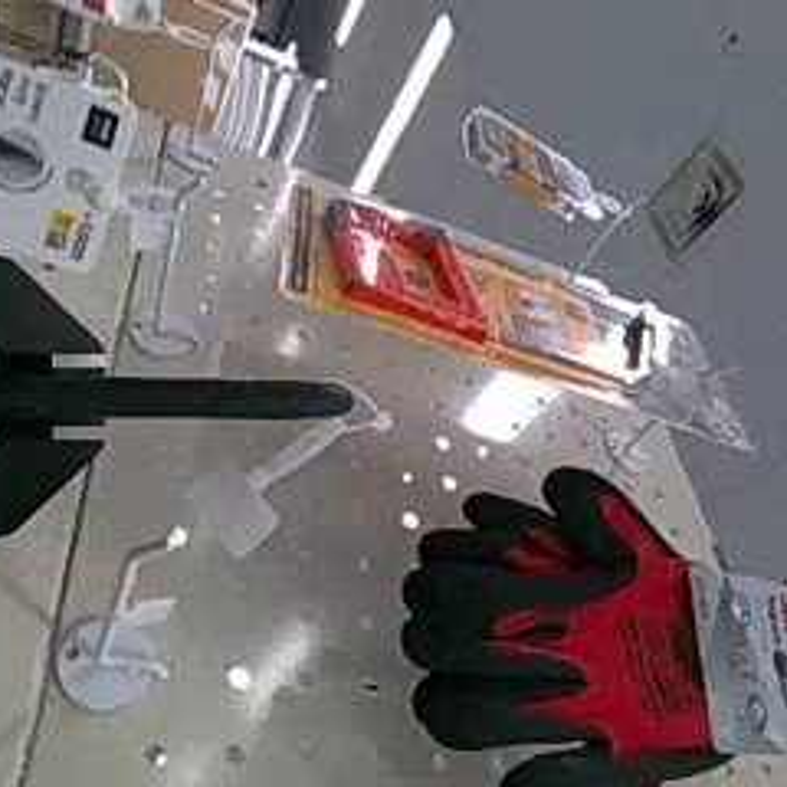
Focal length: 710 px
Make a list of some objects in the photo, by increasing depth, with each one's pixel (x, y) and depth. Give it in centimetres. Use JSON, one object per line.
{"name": "red and black glove", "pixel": [529, 624], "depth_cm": 23.9}
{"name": "white plastic hook", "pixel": [106, 664], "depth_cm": 25.4}
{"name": "red tool in packaging", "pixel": [408, 270], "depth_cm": 36.2}
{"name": "white plastic hook", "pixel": [162, 332], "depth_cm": 36.4}
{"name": "white plastic hook", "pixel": [631, 457], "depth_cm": 50.5}

